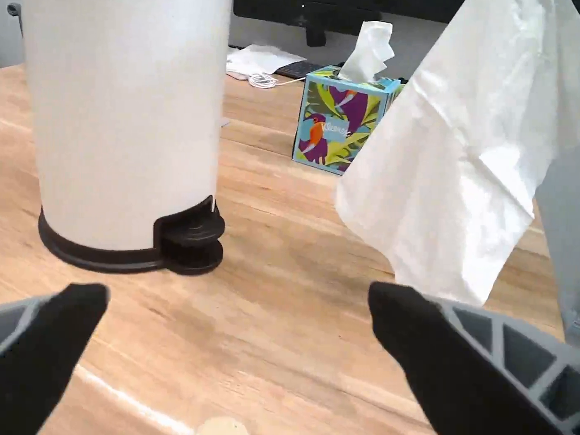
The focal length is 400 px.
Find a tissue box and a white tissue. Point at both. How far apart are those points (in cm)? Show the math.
Tissue box: pixel (341, 112), depth ≈ 53.6 cm
White tissue: pixel (514, 87), depth ≈ 19.9 cm
Offset in the image plane ≈ 4.5 cm
Depth offset = 53.6 - 19.9 = 33.7 cm
Distance = √(offset in the image plane² + depth offset²) = √(4.5² + 33.7²) = 34.0 cm
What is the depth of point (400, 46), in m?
1.221
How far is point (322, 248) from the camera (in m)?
0.409
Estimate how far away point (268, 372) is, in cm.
27.1
